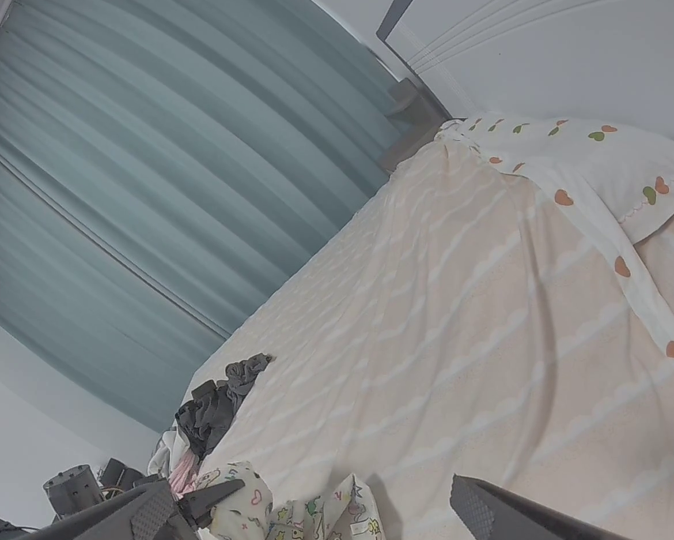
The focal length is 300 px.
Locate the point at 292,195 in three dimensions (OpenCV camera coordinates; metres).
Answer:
(-0.221, -0.386, 1.545)

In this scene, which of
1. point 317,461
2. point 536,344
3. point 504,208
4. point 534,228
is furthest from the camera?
point 317,461

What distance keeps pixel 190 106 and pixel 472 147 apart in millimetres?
1344

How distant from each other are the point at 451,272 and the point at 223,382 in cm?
85.3

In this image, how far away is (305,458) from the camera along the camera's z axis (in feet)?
1.493

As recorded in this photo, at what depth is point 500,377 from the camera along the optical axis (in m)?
0.301

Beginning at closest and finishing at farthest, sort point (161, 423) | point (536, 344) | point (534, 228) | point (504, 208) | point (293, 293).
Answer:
point (536, 344) < point (534, 228) < point (504, 208) < point (293, 293) < point (161, 423)

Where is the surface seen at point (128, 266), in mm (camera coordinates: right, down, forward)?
(-1302, -72, 1624)

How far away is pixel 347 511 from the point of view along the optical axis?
303 mm

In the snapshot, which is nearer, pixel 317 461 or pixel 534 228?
pixel 534 228

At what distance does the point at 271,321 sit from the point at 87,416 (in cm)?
236.9

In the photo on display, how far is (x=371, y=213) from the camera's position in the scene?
3.643 feet

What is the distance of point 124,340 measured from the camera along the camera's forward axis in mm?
1863

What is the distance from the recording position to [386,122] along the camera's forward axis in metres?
1.504

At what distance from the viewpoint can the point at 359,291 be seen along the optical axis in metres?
0.729

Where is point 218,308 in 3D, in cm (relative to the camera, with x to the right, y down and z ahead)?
(-74.8, 22.9, 178.5)

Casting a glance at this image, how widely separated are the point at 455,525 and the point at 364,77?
1.671 m

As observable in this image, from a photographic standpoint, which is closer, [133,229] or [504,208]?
[504,208]

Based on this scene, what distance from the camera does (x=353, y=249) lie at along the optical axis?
100.8cm

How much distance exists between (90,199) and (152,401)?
1.764m

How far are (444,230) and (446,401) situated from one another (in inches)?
10.36

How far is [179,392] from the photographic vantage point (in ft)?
6.877

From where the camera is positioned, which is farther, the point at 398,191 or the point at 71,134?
the point at 71,134
